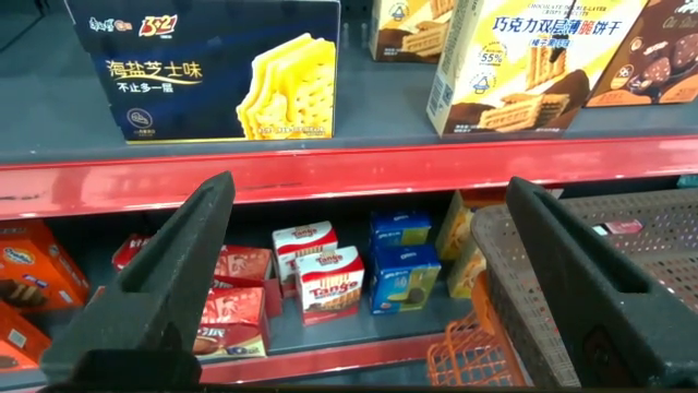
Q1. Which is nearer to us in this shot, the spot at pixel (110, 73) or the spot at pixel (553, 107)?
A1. The spot at pixel (110, 73)

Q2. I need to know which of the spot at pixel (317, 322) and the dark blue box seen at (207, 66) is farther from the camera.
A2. The spot at pixel (317, 322)

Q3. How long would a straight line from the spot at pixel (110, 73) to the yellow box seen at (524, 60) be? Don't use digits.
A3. Twenty-nine centimetres

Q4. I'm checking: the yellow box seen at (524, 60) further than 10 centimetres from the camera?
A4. Yes

